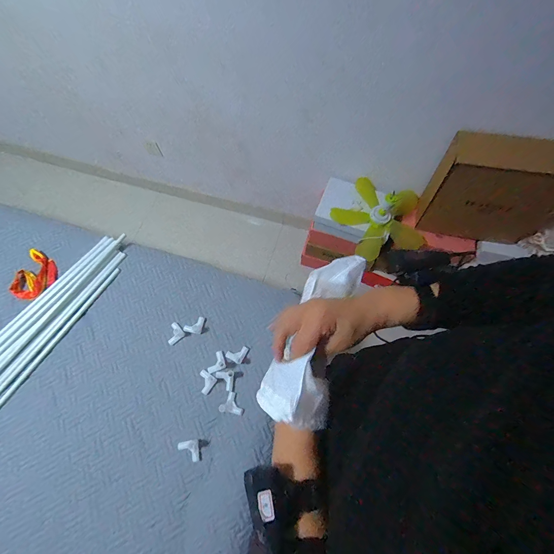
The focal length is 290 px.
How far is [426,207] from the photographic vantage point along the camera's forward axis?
1145 millimetres

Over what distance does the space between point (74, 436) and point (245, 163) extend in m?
1.222

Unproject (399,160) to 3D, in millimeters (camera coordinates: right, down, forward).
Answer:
(429, -411, 1014)

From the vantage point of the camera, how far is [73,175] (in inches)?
72.71

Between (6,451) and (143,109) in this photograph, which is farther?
(143,109)

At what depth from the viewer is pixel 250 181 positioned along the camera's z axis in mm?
1478

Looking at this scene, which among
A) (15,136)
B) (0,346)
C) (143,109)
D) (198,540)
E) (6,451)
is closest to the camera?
(198,540)

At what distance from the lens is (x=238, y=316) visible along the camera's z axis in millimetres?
944

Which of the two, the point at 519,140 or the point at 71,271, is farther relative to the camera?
the point at 71,271

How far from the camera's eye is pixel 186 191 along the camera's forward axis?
1.652m

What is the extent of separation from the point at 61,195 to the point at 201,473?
2.109m

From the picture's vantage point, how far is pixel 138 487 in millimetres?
782

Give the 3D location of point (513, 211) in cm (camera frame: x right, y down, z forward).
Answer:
(80.4, -22.4, 98.2)

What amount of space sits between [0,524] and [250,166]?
4.800 feet

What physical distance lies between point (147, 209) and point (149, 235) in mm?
157

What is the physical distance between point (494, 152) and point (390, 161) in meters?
0.312

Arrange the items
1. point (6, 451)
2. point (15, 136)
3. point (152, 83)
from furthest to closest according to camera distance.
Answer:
point (15, 136), point (152, 83), point (6, 451)

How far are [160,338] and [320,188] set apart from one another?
94.9cm

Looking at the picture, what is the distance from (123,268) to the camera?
1021mm

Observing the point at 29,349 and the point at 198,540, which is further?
the point at 29,349

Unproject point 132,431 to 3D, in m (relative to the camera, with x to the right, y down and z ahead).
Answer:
(-0.417, 0.447, 0.833)

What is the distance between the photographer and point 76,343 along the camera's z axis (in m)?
0.949

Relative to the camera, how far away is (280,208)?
5.095 feet
